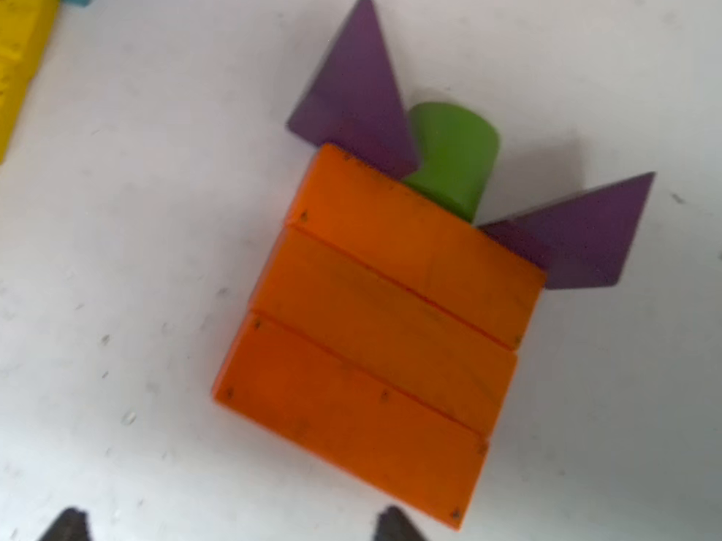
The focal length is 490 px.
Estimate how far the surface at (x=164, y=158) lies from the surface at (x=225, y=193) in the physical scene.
2.4 centimeters
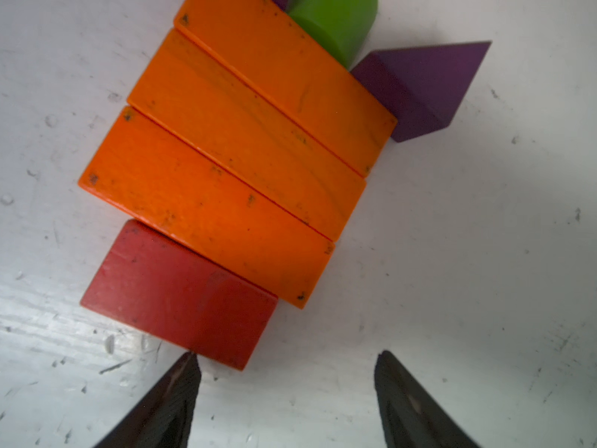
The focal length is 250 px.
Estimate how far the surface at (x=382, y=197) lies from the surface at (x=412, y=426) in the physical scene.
8.7 centimeters
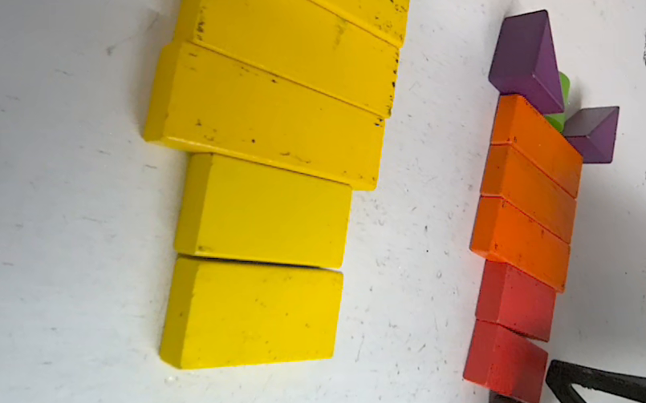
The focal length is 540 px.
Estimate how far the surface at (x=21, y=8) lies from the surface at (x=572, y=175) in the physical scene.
30.2 centimeters
